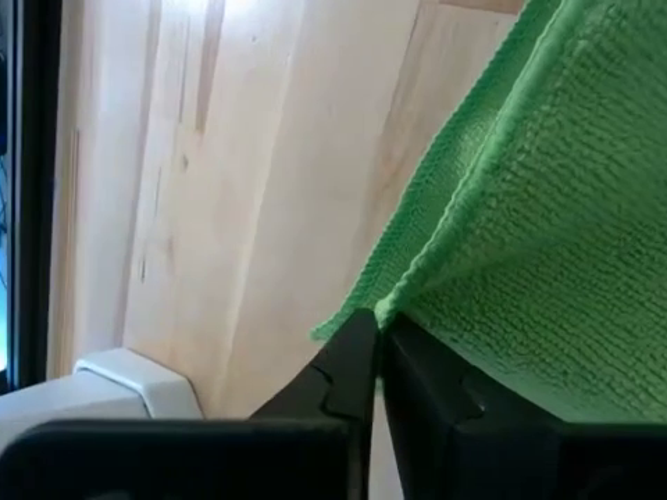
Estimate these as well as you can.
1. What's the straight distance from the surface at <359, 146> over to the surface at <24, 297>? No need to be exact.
Just about 28 cm.
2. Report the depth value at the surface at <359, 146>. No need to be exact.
About 16 cm.
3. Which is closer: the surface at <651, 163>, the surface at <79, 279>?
That would be the surface at <651, 163>.
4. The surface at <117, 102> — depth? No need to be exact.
It's roughly 24 cm from the lens.
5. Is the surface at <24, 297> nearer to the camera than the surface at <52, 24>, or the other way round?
The surface at <52, 24> is the nearer one.
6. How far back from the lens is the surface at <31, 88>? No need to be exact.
Close to 28 cm.
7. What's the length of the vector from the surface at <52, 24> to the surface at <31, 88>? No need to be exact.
I'd say 4 cm.
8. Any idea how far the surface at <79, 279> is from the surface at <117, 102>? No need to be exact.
Just about 12 cm.
